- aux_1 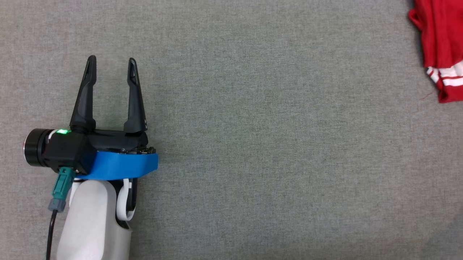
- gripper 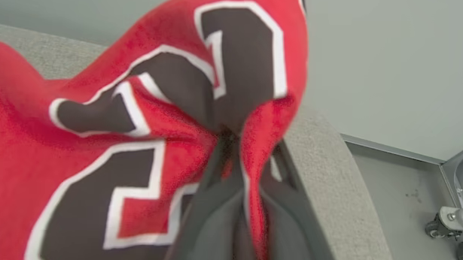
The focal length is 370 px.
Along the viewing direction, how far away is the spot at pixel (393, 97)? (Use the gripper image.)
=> 25.6 in
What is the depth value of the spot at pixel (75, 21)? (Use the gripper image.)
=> 20.0 in
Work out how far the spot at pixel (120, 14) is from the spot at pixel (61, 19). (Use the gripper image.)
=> 3.3 in
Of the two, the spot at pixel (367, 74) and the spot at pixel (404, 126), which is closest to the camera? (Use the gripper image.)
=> the spot at pixel (367, 74)
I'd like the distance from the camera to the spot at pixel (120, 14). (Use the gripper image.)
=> 19.7 in
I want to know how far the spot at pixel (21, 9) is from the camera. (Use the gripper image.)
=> 19.3 in
